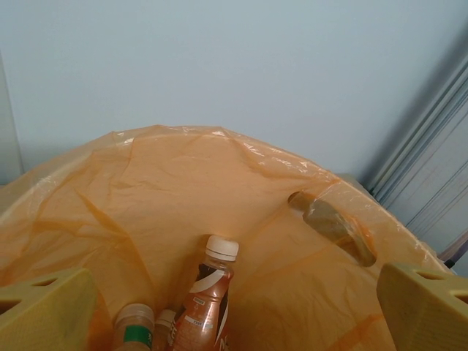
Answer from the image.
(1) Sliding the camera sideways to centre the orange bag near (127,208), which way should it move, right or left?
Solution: left
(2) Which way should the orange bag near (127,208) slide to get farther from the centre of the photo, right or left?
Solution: left
